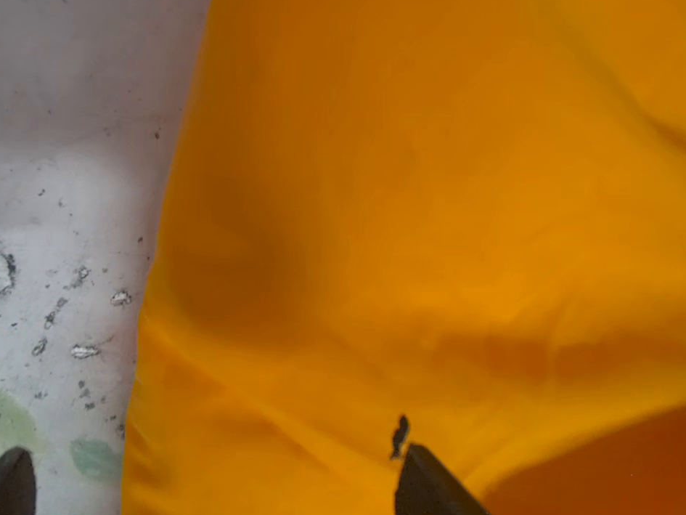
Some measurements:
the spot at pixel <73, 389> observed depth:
5.6 inches
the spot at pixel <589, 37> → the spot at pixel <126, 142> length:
4.6 inches
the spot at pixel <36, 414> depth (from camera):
5.5 inches
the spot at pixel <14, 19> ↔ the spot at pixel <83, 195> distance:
1.8 inches
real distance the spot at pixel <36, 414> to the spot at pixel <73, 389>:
0.5 inches
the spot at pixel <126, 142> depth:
4.9 inches
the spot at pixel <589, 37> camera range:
5.1 inches
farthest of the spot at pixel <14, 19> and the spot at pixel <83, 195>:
the spot at pixel <83, 195>
